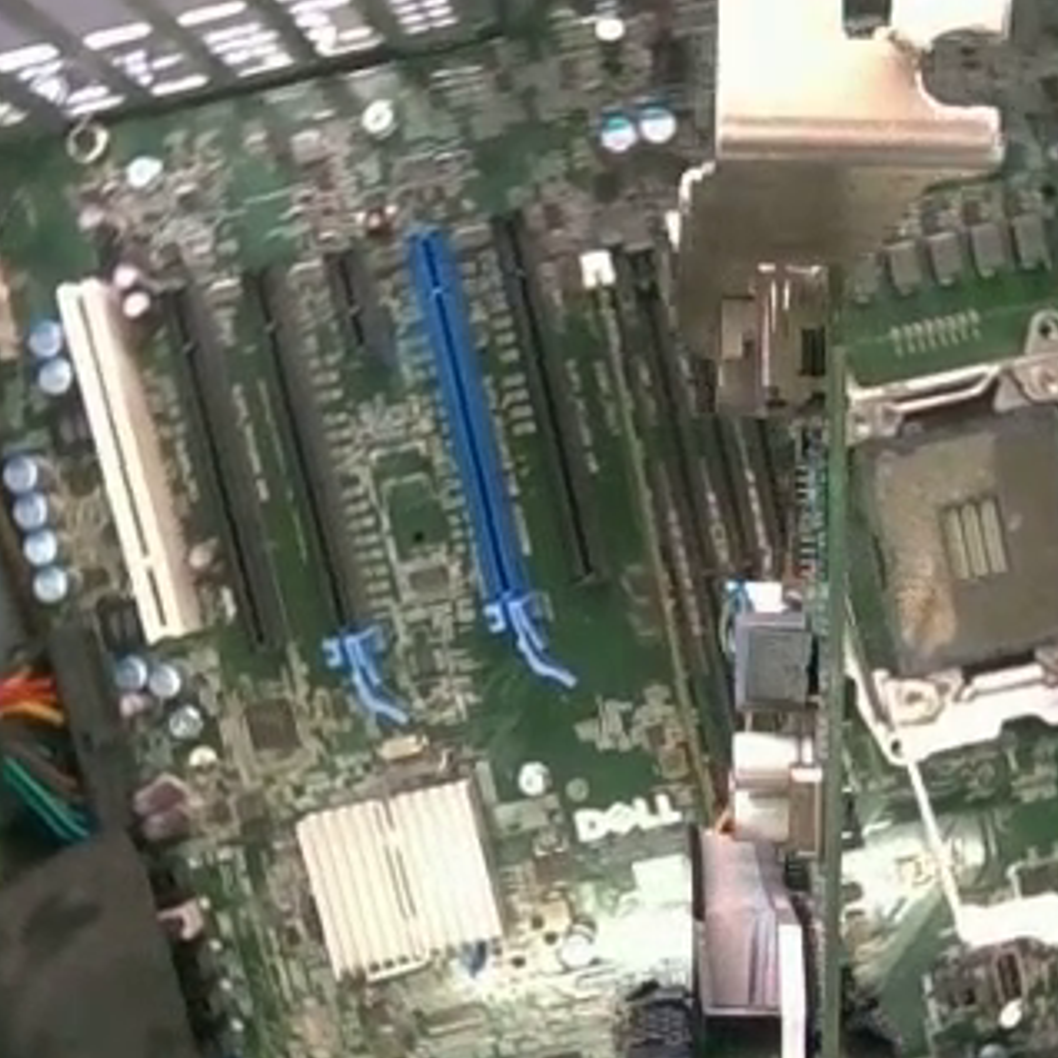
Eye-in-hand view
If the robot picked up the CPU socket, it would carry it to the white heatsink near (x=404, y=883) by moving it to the left in the frame.
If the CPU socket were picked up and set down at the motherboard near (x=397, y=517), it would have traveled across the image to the left.
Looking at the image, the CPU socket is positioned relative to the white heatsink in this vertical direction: up.
